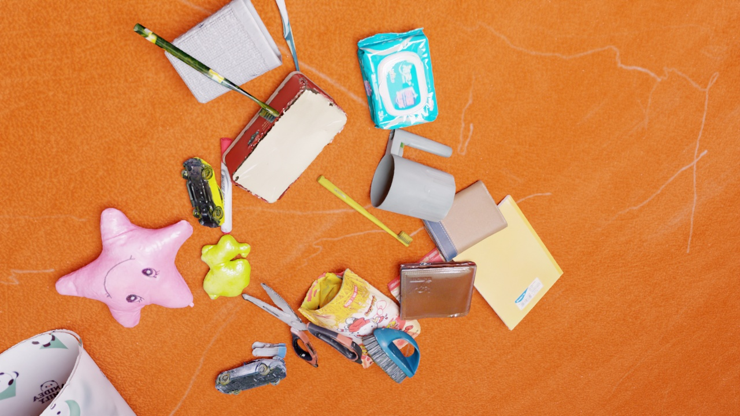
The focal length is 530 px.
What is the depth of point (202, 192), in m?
0.735
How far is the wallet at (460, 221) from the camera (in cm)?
84.3
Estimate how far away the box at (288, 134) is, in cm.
71.6
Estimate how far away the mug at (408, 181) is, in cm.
79.3
